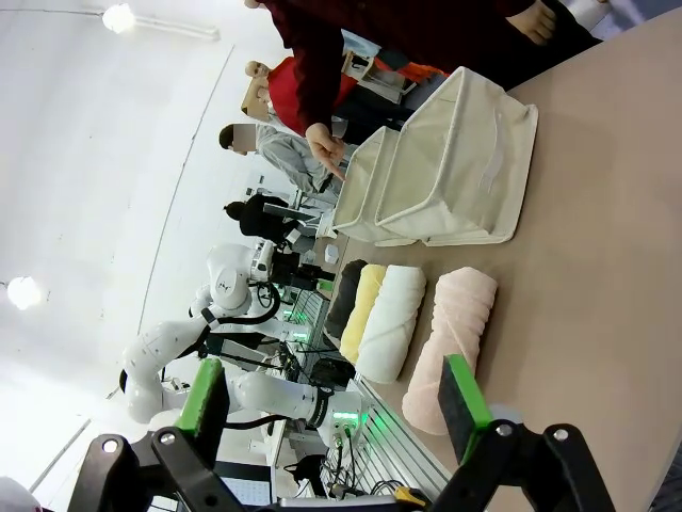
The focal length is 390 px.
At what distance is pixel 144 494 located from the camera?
0.277 feet

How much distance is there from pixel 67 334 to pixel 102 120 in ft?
9.623

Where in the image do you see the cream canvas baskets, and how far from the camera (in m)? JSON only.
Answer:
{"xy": [448, 172], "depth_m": 0.461}

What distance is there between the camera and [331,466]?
3.835 ft

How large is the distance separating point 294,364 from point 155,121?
157.96 inches

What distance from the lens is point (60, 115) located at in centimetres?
396.9

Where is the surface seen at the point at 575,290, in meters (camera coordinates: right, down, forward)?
(0.250, 0.029, 0.358)

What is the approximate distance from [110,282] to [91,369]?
126.8 cm

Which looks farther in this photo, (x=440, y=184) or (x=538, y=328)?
(x=440, y=184)

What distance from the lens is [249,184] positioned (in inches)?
197.18

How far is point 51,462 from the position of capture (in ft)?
7.502

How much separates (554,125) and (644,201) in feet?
0.685

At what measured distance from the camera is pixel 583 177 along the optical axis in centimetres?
38.2

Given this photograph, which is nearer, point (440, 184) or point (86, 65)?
point (440, 184)

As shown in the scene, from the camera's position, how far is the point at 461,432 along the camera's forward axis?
3.99 inches

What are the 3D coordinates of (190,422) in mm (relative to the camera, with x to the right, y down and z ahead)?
(-43, 46, 98)

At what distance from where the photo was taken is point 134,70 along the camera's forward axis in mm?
4257
